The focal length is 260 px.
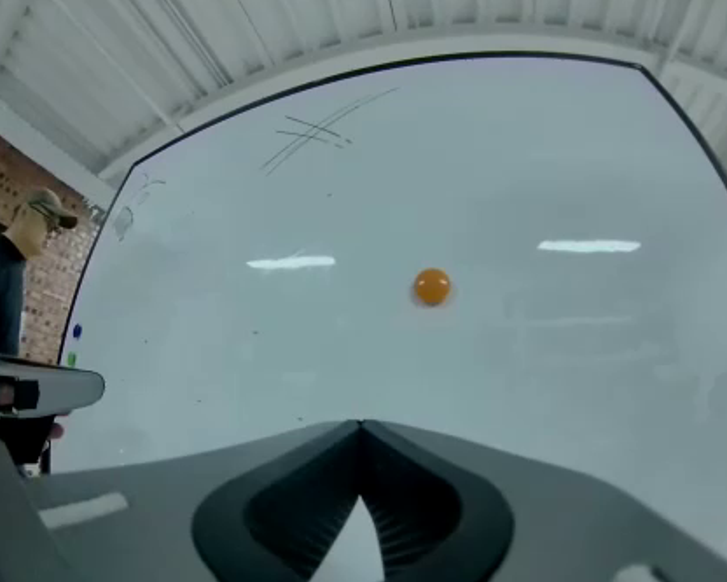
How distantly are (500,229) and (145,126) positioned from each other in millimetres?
3206

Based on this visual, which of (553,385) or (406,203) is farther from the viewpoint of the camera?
(406,203)

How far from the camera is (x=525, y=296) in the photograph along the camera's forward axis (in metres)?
0.202

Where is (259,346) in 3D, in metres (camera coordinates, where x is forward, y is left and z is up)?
(0.253, 0.105, -0.057)

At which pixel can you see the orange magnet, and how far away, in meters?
(430, 289), 0.225 meters

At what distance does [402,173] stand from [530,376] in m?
0.241

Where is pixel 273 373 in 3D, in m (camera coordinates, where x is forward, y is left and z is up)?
(0.239, 0.085, -0.078)

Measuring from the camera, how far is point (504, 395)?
0.180m

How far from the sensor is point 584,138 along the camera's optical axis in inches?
9.34

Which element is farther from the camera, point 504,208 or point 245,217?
point 245,217

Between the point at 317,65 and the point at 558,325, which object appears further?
the point at 317,65

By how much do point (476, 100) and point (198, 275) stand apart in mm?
450

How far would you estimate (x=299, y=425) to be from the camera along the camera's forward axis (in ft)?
0.702

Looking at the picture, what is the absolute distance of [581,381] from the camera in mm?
165

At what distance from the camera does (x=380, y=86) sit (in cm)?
36.9

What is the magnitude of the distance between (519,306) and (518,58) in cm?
44.9

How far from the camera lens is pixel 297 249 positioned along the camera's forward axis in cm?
28.5

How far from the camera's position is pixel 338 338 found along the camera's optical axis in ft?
0.769
